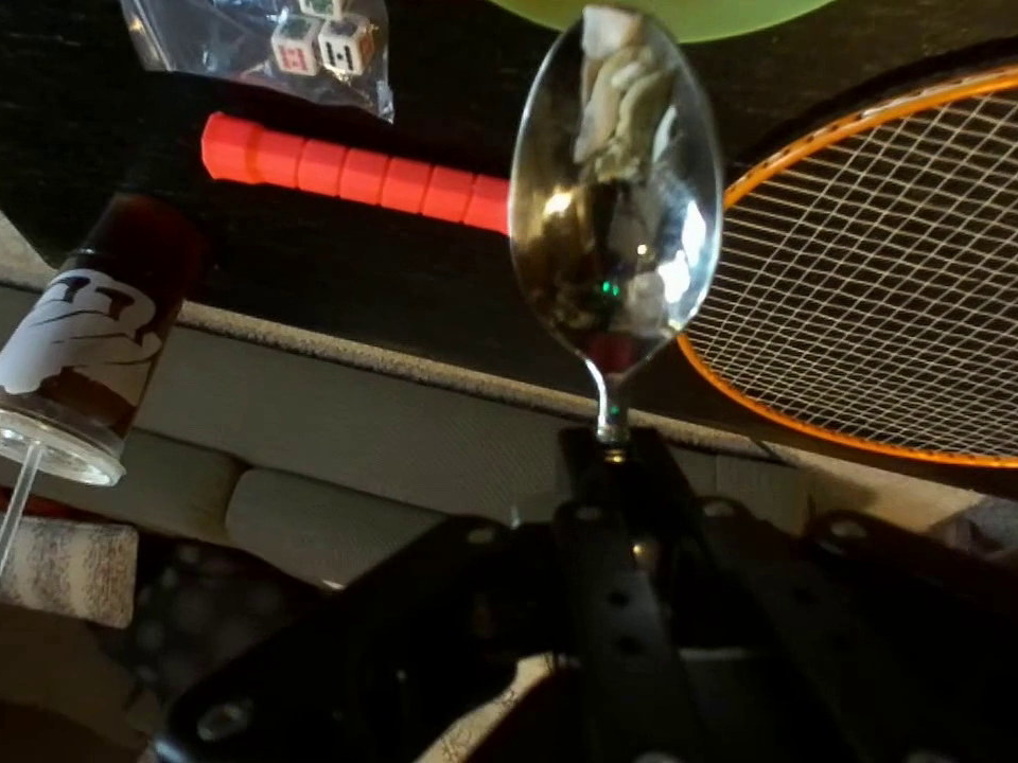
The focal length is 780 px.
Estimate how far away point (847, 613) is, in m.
0.09
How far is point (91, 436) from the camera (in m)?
0.38
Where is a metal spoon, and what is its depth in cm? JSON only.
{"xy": [616, 229], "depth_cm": 16.0}
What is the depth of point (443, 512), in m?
1.19
